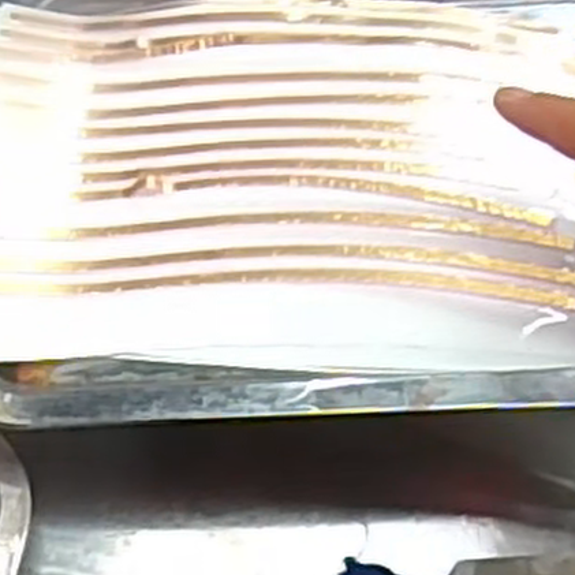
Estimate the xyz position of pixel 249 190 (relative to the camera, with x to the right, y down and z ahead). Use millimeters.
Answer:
(-13, -34, 379)

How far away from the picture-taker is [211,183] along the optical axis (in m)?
0.382

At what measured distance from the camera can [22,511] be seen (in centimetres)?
35.0

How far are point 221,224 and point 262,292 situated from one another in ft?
0.101

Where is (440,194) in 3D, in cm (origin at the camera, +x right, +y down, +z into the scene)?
(5.2, -3.2, 37.3)

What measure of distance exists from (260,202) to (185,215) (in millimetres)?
27

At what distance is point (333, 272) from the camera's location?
361 mm

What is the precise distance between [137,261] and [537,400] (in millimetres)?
138

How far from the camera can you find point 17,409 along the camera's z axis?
0.327 meters

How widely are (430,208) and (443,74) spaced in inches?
2.54

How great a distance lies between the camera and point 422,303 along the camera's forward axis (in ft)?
1.147

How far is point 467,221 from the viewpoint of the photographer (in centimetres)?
36.6

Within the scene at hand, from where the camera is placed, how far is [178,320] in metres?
0.356

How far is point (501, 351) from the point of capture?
335 mm

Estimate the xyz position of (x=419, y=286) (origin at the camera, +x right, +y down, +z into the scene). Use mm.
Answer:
(43, -1, 354)

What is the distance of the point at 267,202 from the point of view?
37.7 cm

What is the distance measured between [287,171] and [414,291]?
0.220 feet
